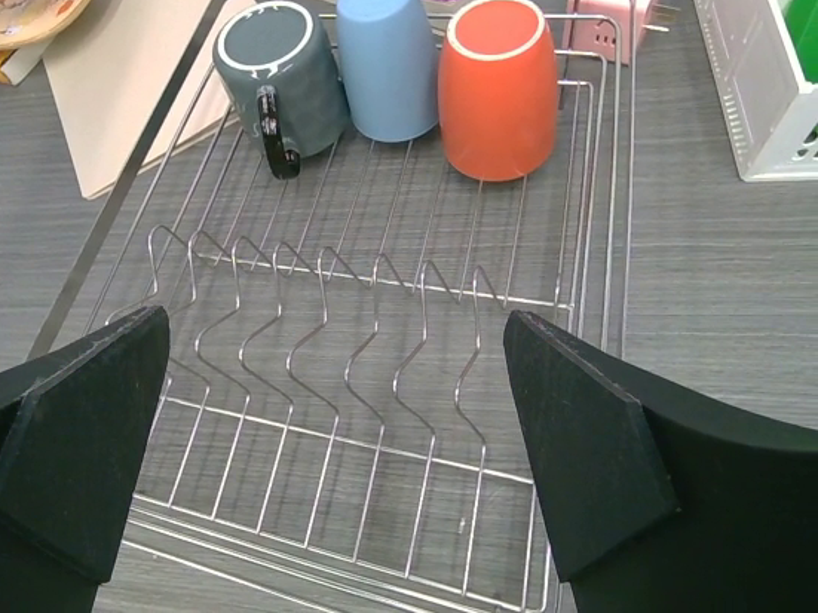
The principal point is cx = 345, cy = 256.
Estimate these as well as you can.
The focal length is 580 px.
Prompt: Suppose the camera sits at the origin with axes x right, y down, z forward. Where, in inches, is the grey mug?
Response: [-1.6, -5.1, 15.6]

